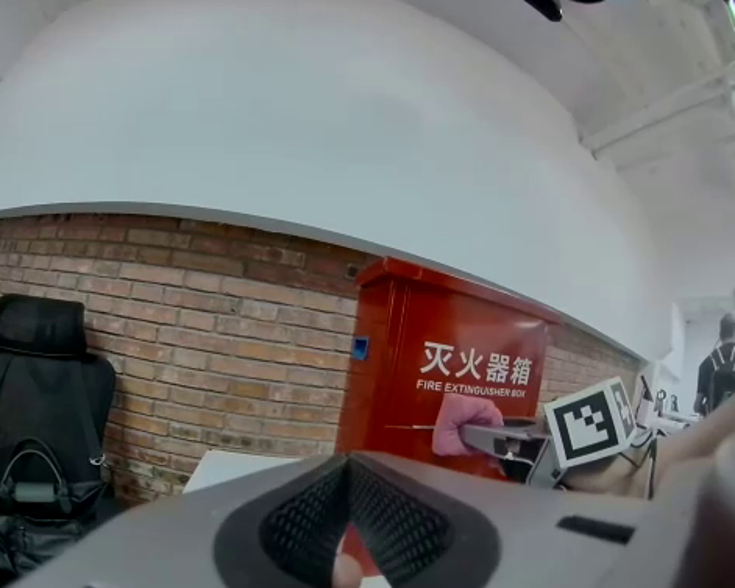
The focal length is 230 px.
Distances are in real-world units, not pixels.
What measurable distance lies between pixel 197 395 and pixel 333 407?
427mm

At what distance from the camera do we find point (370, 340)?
34.2cm

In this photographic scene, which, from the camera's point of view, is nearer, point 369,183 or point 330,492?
point 330,492

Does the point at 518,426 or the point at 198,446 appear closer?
the point at 518,426

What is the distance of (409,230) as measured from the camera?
2.225ft

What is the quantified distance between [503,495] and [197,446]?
2.748ft

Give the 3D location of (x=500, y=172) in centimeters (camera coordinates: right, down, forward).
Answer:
(51.2, -48.4, 84.0)

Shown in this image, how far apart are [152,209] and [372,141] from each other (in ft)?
2.153

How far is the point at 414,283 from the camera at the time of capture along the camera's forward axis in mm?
317

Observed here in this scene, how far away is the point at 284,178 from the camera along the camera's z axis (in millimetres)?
577

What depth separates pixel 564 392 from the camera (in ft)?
3.708

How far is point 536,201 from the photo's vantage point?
902mm

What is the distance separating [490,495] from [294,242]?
0.749 metres

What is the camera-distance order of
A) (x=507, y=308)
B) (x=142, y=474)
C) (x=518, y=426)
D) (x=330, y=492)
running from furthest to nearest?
(x=142, y=474), (x=507, y=308), (x=518, y=426), (x=330, y=492)

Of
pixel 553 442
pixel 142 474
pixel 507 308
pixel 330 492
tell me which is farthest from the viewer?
pixel 142 474

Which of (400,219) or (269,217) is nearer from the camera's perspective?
(269,217)

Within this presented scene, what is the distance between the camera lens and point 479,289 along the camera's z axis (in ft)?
1.110

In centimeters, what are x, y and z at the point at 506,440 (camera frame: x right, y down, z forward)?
(15.9, 15.6, 21.3)

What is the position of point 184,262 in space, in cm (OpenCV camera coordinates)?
(-54.4, -11.4, 60.3)

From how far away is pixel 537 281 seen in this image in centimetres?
85.4

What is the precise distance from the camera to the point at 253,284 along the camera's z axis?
662mm

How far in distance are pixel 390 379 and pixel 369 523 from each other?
0.223 meters

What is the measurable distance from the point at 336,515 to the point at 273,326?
0.646 meters
